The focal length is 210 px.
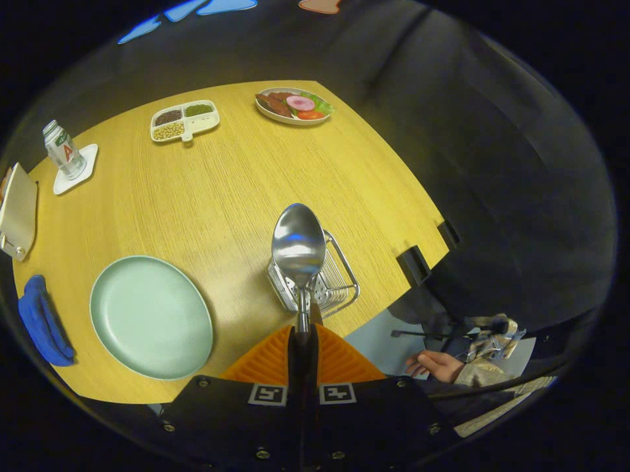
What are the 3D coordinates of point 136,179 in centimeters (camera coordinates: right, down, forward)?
(-33.2, -12.6, 27.4)

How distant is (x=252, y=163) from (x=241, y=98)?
0.327m

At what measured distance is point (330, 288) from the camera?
33.0 cm

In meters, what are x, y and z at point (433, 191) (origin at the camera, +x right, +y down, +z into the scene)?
(0.375, -0.164, 0.579)

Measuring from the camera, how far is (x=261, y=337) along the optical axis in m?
0.270

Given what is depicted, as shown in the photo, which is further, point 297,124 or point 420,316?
point 420,316

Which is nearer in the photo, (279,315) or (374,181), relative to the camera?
(279,315)

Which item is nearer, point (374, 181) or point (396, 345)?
point (374, 181)

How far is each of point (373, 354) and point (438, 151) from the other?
1.404 meters

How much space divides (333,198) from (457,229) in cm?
44.2

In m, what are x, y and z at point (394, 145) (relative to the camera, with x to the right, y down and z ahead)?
(0.274, -0.356, 0.628)

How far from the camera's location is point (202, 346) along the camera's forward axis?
0.221 metres

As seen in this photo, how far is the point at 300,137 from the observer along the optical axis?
464mm

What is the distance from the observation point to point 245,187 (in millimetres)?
360

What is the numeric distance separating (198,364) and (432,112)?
0.865m

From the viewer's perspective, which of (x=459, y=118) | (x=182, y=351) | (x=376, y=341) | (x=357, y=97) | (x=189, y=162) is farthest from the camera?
(x=376, y=341)

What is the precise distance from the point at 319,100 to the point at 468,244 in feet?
2.314

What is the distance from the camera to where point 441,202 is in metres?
0.569

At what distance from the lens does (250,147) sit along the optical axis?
1.316 ft

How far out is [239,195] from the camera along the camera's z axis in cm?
34.9

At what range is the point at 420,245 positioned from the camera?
1.493 ft

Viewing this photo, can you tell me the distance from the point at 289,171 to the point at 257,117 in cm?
22.7

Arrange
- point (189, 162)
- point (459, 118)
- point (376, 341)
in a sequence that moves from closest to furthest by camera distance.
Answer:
1. point (189, 162)
2. point (459, 118)
3. point (376, 341)
